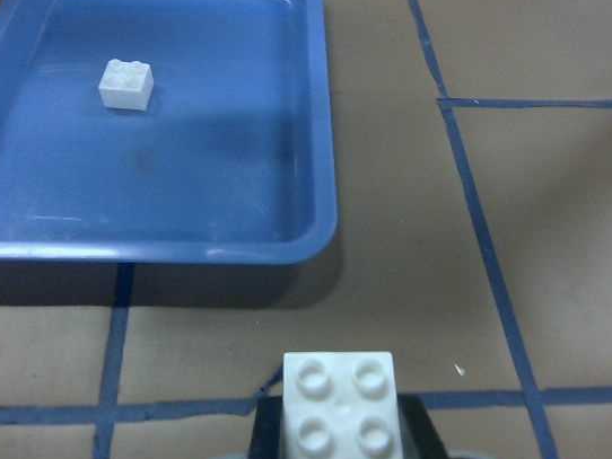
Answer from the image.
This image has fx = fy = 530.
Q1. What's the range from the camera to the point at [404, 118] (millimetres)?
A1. Approximately 427 mm.

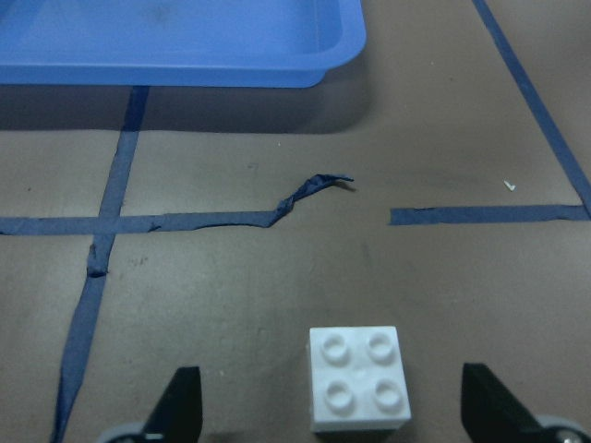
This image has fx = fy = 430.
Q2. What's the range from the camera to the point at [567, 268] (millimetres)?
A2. Approximately 200 mm.

